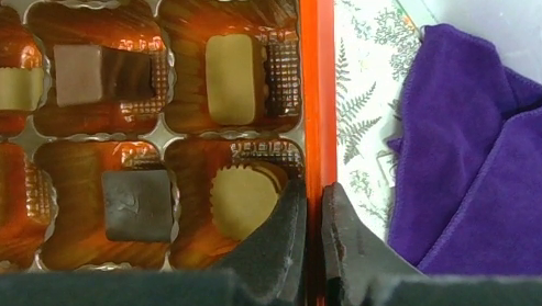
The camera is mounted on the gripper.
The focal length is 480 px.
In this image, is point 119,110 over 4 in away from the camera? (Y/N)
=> Y.
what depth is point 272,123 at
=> 6.7 in.
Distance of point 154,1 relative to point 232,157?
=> 2.3 in.
